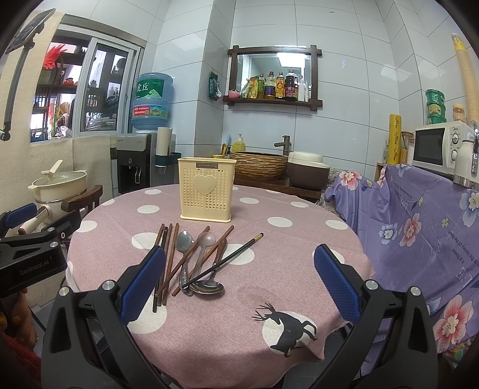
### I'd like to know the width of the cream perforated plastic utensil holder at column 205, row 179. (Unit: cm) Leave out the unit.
13.0

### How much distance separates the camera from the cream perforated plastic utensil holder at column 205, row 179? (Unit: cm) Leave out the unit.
43.5

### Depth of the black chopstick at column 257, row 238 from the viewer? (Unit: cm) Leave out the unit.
38.6

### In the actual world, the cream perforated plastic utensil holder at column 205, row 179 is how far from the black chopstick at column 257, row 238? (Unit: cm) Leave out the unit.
18.3

